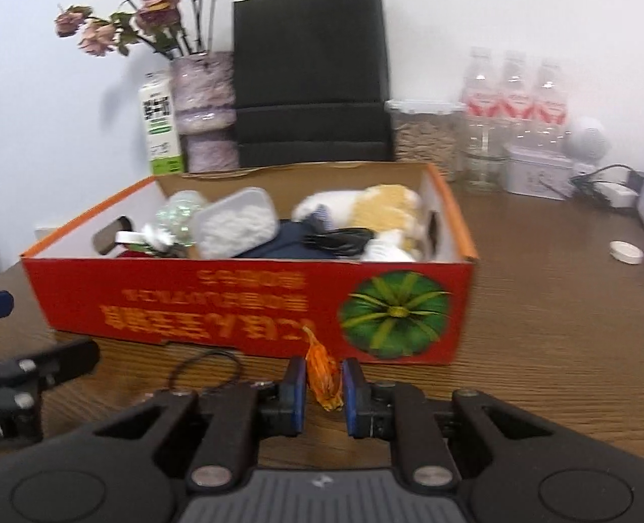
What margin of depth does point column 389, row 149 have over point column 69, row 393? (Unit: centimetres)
36.6 centimeters.
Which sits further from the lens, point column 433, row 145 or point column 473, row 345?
Point column 433, row 145.
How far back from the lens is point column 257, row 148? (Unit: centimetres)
62.6 centimeters.
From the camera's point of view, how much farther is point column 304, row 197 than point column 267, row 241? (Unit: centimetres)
11.9 centimeters.
